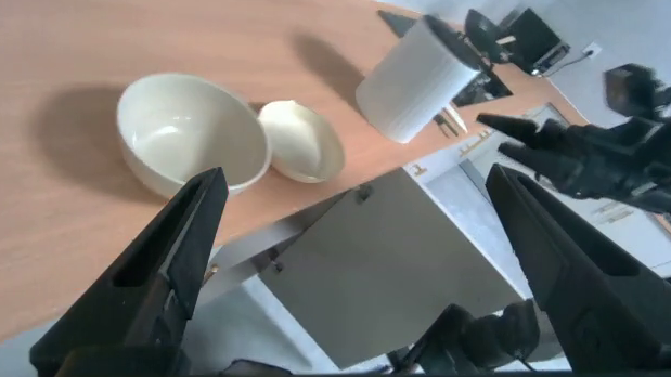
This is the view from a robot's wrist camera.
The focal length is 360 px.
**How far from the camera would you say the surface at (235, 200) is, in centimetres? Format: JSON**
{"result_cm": 38.9}

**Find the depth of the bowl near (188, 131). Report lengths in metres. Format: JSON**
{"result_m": 0.399}

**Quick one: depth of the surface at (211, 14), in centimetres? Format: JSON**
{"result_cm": 59.5}

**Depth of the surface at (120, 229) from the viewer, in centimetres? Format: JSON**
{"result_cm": 30.2}

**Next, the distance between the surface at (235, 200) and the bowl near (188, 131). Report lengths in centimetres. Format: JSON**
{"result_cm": 9.7}

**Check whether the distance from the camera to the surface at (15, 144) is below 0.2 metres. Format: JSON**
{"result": false}

